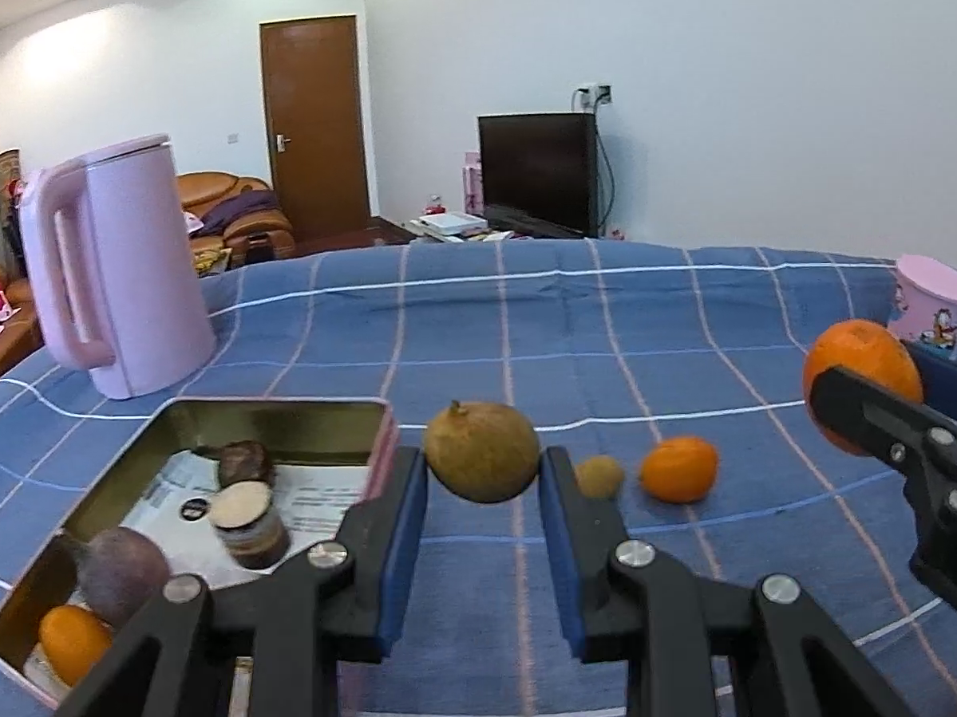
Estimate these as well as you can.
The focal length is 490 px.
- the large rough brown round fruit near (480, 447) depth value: 4.4 in
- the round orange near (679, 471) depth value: 8.6 in
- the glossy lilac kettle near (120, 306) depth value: 12.5 in
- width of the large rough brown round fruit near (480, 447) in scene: 1.1 in
